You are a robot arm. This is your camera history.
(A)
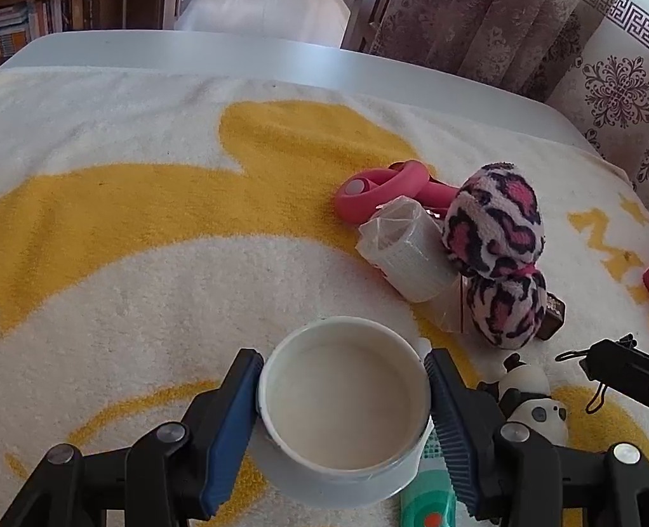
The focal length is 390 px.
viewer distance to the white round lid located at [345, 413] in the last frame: 0.108 m.
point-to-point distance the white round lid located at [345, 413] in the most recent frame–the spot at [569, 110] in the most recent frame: 0.625 m.
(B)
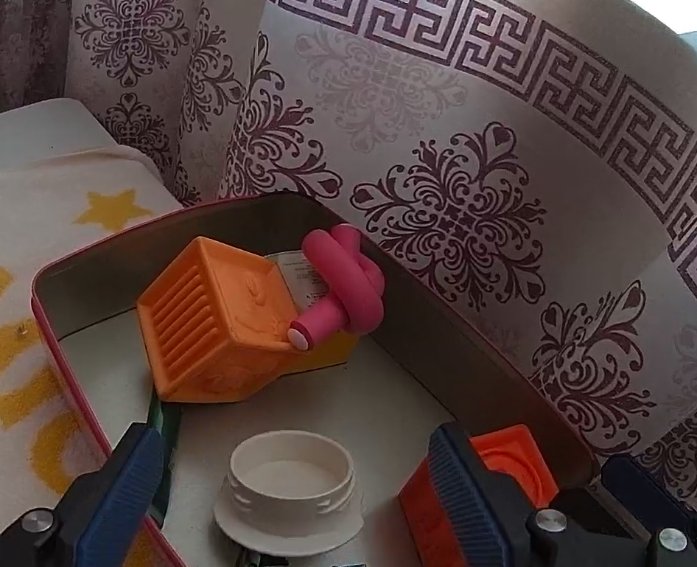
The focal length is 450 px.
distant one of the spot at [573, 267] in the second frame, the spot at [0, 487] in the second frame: The spot at [573, 267] in the second frame.
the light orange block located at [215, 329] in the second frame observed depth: 0.173 m.
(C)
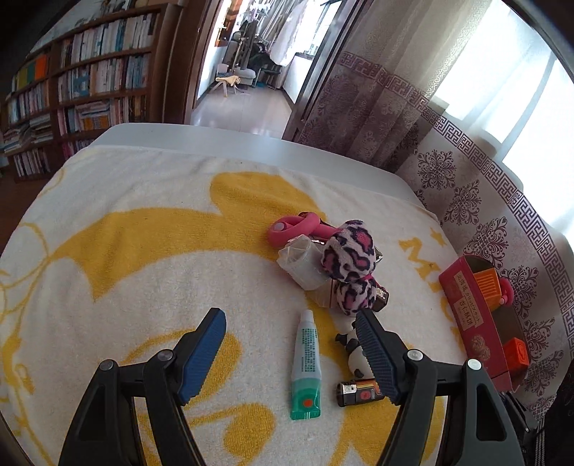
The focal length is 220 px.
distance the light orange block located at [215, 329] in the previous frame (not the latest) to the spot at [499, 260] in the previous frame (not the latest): 0.194 m.
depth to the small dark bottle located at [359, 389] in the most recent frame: 0.153 m.
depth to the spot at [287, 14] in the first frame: 2.474 m.
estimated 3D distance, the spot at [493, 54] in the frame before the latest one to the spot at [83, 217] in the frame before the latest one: 0.287 m.
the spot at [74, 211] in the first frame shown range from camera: 0.183 m.
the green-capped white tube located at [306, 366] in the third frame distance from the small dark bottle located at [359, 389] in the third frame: 0.053 m.
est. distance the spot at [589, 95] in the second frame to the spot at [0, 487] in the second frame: 0.355 m.
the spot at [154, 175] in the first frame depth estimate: 0.214 m.
